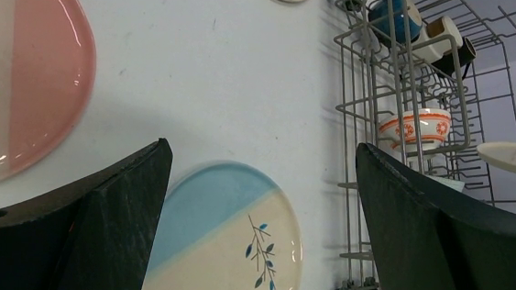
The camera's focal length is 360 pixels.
[request] Do you need to move left to be aligned with the pink plate at (x=40, y=58)? Answer yes or no.
[reply] Yes
[request] How far is the pink plate at (x=40, y=58) in front of your fingers, counting only the direction they point (cm)?
[reply] Around 12.7 centimetres
